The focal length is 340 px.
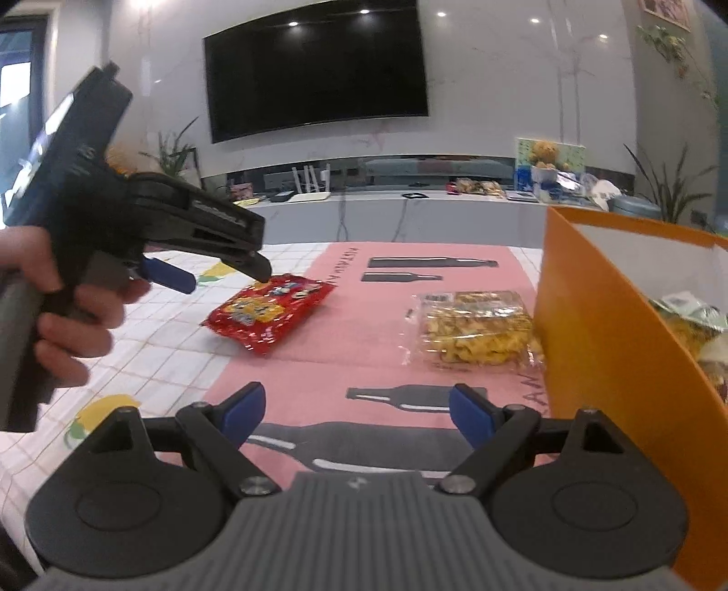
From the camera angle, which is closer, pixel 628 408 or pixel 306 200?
pixel 628 408

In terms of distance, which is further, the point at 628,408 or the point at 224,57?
the point at 224,57

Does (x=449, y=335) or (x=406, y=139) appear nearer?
(x=449, y=335)

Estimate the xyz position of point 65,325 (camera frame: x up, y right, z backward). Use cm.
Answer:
(-1.0, -14.5, -12.2)

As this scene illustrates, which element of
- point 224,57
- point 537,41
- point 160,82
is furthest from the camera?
point 160,82

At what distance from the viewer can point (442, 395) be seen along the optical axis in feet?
0.72

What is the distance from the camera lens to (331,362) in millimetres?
262

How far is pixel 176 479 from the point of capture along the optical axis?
5.2 centimetres

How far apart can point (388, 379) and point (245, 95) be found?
177.0cm

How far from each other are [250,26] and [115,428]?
1959mm

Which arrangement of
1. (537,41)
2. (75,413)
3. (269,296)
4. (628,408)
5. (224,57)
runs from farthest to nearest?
(224,57)
(537,41)
(269,296)
(75,413)
(628,408)

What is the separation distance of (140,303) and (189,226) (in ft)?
1.10

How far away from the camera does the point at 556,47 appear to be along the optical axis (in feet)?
3.57

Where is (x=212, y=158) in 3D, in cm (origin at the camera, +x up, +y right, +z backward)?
(86.3, -85.8, -174.5)

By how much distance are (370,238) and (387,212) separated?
0.15m

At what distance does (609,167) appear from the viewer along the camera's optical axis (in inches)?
51.26

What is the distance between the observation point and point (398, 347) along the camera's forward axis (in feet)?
0.90

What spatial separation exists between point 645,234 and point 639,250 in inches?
0.65

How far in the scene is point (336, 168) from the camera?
5.403ft

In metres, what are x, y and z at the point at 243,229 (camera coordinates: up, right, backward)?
(0.041, -0.063, -0.175)

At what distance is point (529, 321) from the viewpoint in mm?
245

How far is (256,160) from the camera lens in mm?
1706

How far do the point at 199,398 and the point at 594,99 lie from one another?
1.94 m
